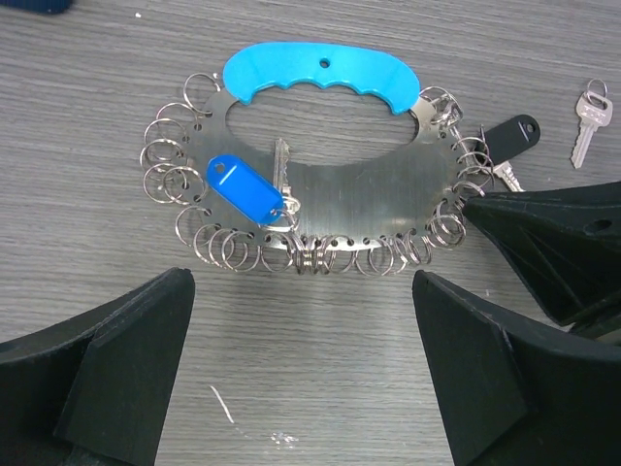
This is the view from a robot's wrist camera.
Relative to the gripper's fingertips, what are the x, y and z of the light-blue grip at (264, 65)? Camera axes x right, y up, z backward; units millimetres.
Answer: (-24, 116, -70)
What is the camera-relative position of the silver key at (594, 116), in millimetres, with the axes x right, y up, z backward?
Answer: (187, 78, -249)
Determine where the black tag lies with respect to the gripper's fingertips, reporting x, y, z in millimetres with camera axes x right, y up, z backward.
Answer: (132, 80, -89)
